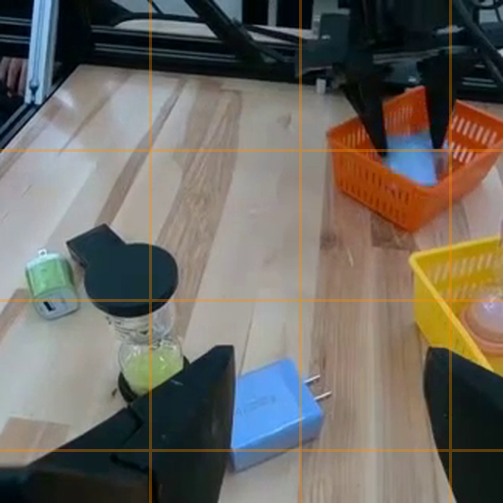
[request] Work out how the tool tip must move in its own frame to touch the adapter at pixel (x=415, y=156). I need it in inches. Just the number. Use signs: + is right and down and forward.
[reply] (+4.4, -0.1, +15.1)
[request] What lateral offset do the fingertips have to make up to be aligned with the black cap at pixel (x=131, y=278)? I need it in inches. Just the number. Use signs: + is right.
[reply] -3.4
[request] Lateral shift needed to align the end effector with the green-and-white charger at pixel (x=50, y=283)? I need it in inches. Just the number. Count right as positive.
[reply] -6.6
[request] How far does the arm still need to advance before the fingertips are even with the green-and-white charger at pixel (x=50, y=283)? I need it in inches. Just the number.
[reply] 8.7
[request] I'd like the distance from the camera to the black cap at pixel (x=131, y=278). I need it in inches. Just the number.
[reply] 9.9
